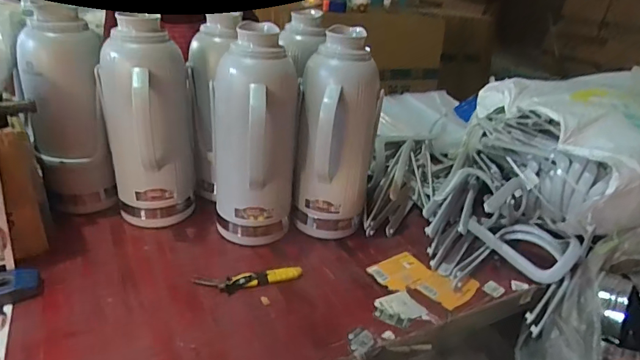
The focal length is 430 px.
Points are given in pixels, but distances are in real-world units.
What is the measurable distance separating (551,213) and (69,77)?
0.896 metres

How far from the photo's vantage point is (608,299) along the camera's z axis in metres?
0.736

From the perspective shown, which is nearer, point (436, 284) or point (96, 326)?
point (96, 326)

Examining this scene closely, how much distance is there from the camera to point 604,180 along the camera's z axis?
75.6 centimetres

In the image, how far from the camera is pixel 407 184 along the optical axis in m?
0.914

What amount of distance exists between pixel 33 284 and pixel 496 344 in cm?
94.9

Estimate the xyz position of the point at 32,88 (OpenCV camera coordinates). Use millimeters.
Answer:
(-455, -145, 681)

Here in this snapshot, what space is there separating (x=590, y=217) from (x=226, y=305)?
658mm

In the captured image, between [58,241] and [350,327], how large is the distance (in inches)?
19.79

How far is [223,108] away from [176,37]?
31.5cm

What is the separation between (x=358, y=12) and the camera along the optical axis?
2.782 m

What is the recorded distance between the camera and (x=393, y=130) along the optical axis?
116.8cm

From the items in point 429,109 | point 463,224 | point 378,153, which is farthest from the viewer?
point 429,109

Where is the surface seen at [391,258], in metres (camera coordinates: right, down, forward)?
(0.128, 0.140, 0.765)

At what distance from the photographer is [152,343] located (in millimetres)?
552

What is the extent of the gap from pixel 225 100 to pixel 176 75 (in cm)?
11.6

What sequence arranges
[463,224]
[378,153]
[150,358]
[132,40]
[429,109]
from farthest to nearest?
1. [429,109]
2. [378,153]
3. [463,224]
4. [132,40]
5. [150,358]

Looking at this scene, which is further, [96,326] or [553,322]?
[553,322]

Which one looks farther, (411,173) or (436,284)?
(411,173)

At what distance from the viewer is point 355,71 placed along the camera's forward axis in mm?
671

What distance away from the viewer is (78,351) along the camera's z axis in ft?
1.749

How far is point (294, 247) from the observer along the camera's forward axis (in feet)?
2.501

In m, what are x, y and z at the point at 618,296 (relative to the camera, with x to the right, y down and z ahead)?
(0.503, 0.196, 0.723)
